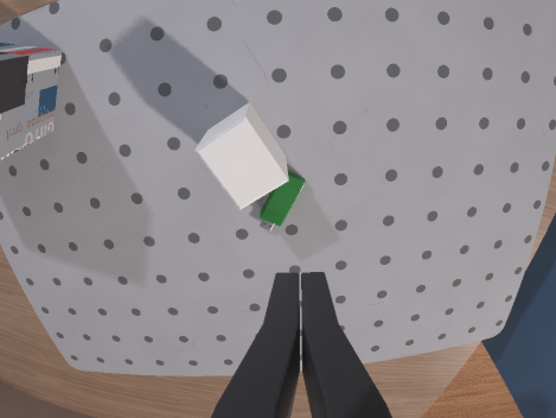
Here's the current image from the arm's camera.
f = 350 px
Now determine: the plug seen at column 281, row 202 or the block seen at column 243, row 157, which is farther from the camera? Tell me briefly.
The farther one is the plug.
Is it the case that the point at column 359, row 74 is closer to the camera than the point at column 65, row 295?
Yes
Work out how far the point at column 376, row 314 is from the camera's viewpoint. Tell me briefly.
Around 10.5 inches.
